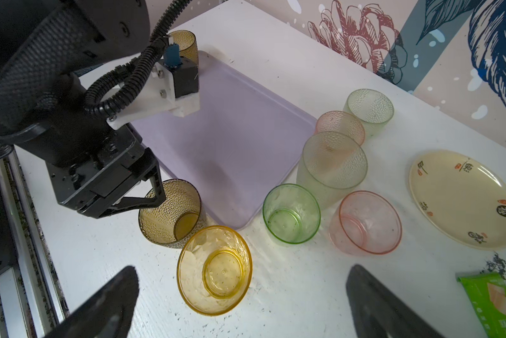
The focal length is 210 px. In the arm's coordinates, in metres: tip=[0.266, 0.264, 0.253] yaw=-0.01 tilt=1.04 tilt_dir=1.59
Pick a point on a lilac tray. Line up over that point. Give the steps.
Lilac tray: pixel (229, 139)
Where the gripper would land: (248, 289)
Error right in the image: about -0.035 m
Error up in the image: about 0.244 m
Image right, in the arm's axes = (cos(yaw), sin(yaw)) = (cos(-0.01), sin(-0.01)) = (1.000, -0.010)
Image up, in the arm's axes = (-sin(yaw), cos(yaw)) = (0.010, 1.000)
Move = error right * image right + error up * image up = -0.035 * (1.000, -0.010) + 0.244 * (0.010, 1.000) = (-0.033, 0.244) m
Goal = tip + move = (0.266, 0.264) + (-0.033, 0.244) = (0.233, 0.508) m
Distance to move = sqrt((-0.033)^2 + 0.244^2) = 0.246 m
Lined up before the move (within 0.02 m)? 0.246 >= 0.02, so no
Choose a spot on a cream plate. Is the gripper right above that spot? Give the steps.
Cream plate: pixel (465, 200)
Where the gripper would land: (248, 289)
Error right in the image: about 0.353 m
Error up in the image: about 0.116 m
Image right, in the arm's axes = (cos(yaw), sin(yaw)) = (cos(-0.01), sin(-0.01)) = (1.000, -0.010)
Image up, in the arm's axes = (-sin(yaw), cos(yaw)) = (0.010, 1.000)
Move = error right * image right + error up * image up = 0.353 * (1.000, -0.010) + 0.116 * (0.010, 1.000) = (0.354, 0.112) m
Goal = tip + move = (0.266, 0.264) + (0.354, 0.112) = (0.620, 0.376) m
Distance to move = sqrt(0.354^2 + 0.112^2) = 0.371 m
Lined up (within 0.02 m)? 0.371 >= 0.02, so no
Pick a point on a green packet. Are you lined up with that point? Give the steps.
Green packet: pixel (495, 309)
Where the gripper would land: (248, 289)
Error right in the image: about 0.303 m
Error up in the image: about -0.020 m
Image right, in the arm's axes = (cos(yaw), sin(yaw)) = (cos(-0.01), sin(-0.01)) = (1.000, -0.010)
Image up, in the arm's axes = (-sin(yaw), cos(yaw)) = (0.010, 1.000)
Move = error right * image right + error up * image up = 0.303 * (1.000, -0.010) + (-0.020) * (0.010, 1.000) = (0.303, -0.023) m
Goal = tip + move = (0.266, 0.264) + (0.303, -0.023) = (0.569, 0.241) m
Distance to move = sqrt(0.303^2 + (-0.023)^2) = 0.304 m
Lined up (within 0.02 m)? 0.304 >= 0.02, so no
